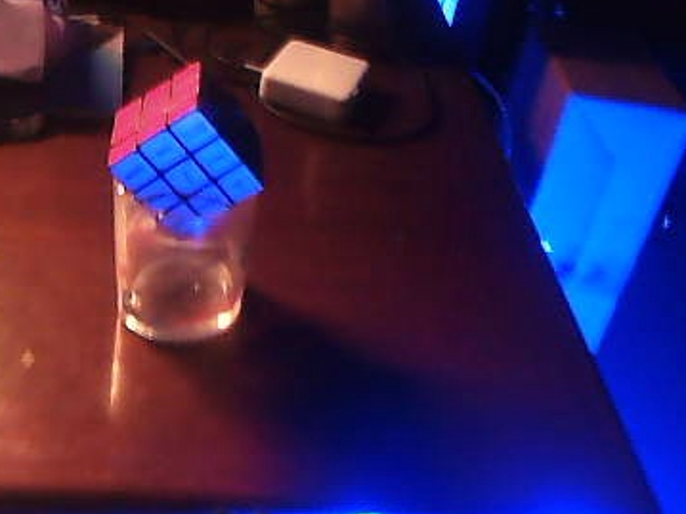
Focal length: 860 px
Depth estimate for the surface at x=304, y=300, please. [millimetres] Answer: 548 mm.
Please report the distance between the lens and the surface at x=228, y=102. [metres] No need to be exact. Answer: 0.46 m.
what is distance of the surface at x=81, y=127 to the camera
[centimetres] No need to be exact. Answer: 66 cm.
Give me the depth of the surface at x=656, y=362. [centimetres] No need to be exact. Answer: 174 cm.
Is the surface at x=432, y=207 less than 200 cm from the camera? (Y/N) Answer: Y.
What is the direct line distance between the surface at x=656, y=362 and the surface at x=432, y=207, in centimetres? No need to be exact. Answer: 124 cm.
